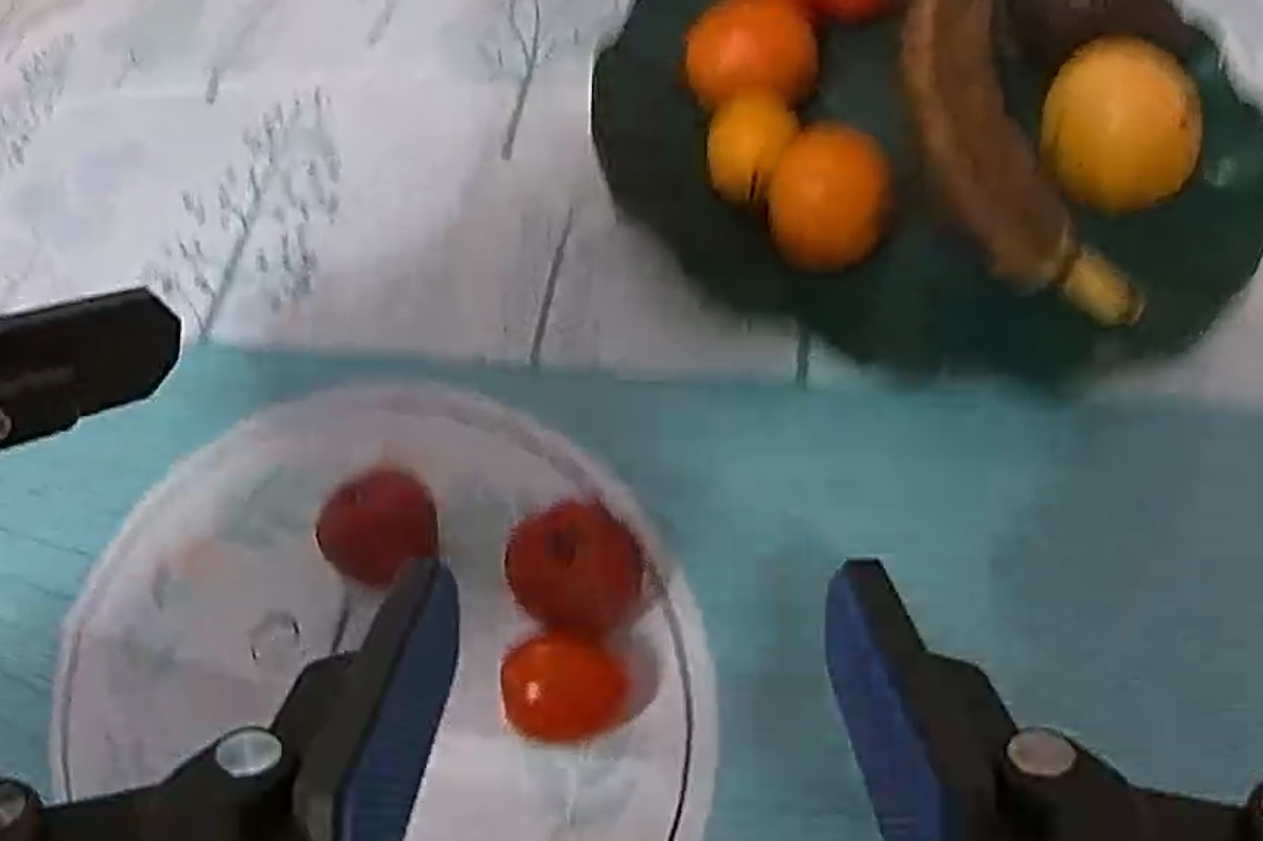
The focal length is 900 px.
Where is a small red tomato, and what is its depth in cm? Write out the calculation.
Location: (560, 683)
Edges: (501, 687), (629, 687)
Apparent span = 629 − 501 = 128 px
True span ≈ 3.0 cm
Depth = focal length × true span ÷ apparent span = 900 × 3.0 ÷ 128 = 21.1 cm
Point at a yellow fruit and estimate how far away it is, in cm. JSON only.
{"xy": [1121, 107], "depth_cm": 23.8}
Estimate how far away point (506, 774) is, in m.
0.20
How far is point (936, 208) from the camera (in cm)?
25.6
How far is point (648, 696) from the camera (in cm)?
21.1
